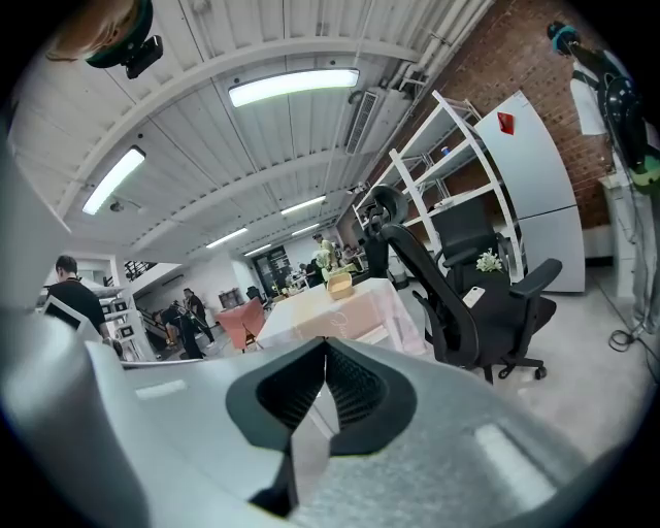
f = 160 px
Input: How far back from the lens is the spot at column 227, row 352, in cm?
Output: 255.4 centimetres
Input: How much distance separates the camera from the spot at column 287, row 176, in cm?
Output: 300.1 centimetres
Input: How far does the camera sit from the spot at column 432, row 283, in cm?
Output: 41.7 centimetres
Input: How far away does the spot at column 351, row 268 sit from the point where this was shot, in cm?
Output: 276.0 centimetres
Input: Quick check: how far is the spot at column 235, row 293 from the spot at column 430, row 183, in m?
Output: 5.774 metres
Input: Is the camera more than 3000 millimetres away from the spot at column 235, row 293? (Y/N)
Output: Y
